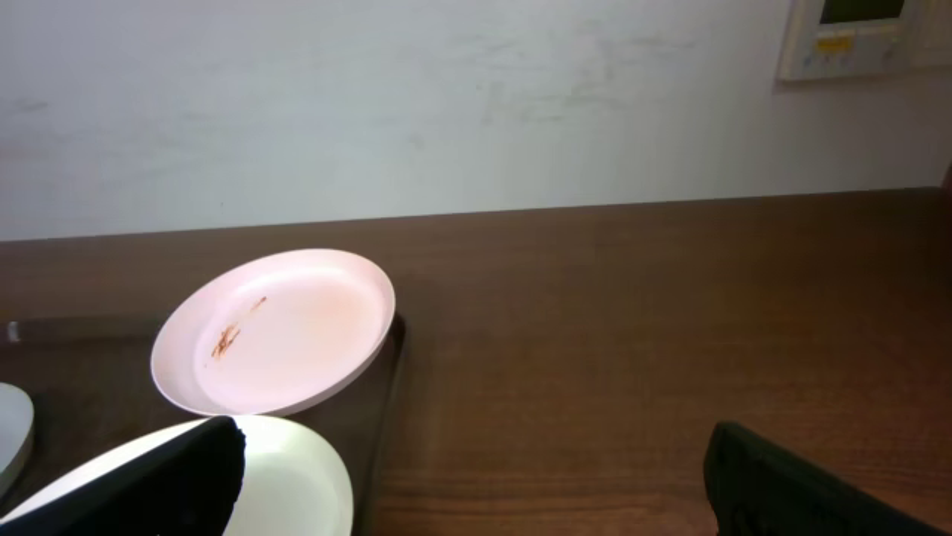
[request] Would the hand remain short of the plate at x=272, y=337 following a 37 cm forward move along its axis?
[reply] no
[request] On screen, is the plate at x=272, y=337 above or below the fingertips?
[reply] above
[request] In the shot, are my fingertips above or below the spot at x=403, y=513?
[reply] above
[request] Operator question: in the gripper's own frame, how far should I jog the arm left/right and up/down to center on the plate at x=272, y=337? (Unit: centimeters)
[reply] left by 16.6 cm; down by 14.8 cm
